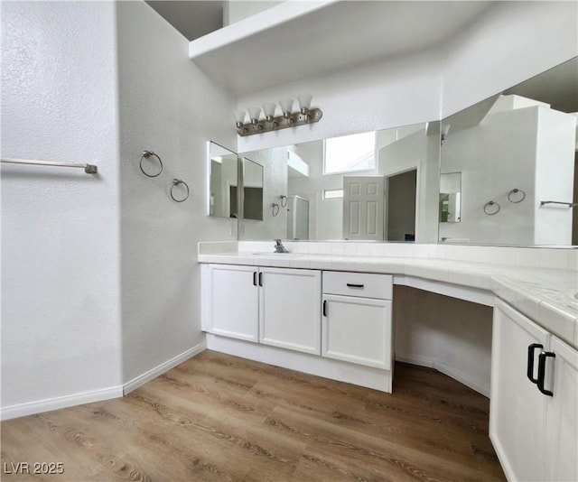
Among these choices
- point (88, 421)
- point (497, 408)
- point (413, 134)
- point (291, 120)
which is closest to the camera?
point (497, 408)

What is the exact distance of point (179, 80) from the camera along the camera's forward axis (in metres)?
1.81

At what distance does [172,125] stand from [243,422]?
6.57ft

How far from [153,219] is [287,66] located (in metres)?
1.66

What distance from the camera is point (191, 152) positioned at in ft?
6.36

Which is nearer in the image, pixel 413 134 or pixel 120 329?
pixel 120 329

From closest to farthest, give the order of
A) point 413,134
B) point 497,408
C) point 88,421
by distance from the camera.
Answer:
1. point 497,408
2. point 88,421
3. point 413,134

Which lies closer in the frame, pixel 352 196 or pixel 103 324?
pixel 103 324

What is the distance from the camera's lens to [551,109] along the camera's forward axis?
3.99 ft

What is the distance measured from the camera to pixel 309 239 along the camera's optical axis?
2184 millimetres

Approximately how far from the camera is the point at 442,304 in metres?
1.74

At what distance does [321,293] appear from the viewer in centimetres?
158

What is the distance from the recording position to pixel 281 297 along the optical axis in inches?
66.6

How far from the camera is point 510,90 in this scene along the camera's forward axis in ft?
4.54

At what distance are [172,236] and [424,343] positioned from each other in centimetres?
210

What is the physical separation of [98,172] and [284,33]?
60.8 inches

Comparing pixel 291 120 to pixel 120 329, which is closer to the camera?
pixel 120 329

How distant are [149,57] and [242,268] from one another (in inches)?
62.4

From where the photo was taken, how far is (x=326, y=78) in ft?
6.76

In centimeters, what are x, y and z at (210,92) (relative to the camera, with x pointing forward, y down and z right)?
(211, -133, -70)

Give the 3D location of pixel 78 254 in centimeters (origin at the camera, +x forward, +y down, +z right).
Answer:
(136, 8, -122)

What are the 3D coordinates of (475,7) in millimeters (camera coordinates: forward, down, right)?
(1427, -1418, 1133)

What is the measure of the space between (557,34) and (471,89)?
41 cm
